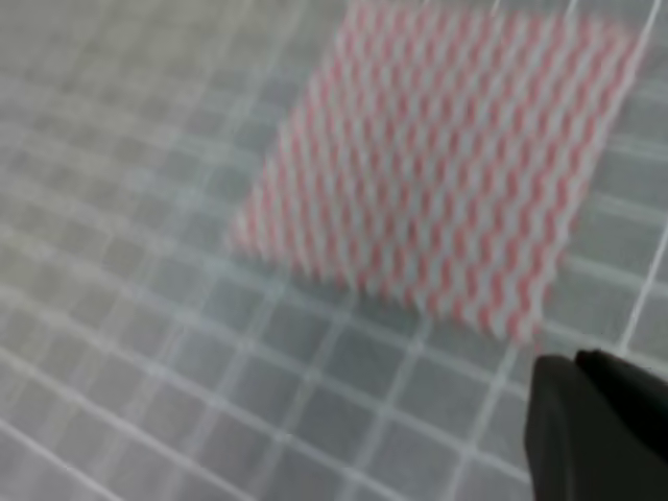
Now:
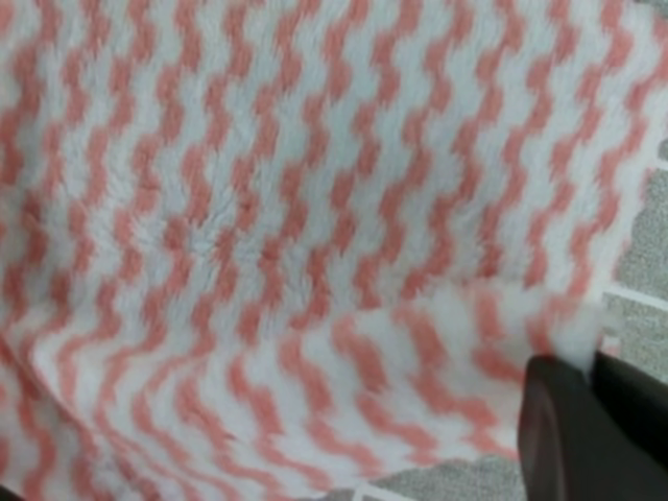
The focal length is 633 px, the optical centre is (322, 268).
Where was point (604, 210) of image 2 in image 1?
[612, 74]
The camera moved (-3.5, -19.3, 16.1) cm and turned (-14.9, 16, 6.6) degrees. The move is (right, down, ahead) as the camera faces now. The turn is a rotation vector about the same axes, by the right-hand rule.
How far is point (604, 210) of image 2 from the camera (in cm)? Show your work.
In image 1: (612, 74)
Lens distortion: small
With the camera's turn undone = (612, 74) rotated by (14.9, -16, -6.6) degrees = (406, -126)
Disparity in y = -126 − 210 = -336 px
Pixels from centre = -126 − 268 = -394 px
Depth = (focal length × move down − pixels from centre × move ahead) / disparity = (633 × (-19.3) − (-394) × 16.1) / (-336) = (-12216.9 − (-6343.4)) / (-336) = -5873.5 / (-336) = 17.5 cm
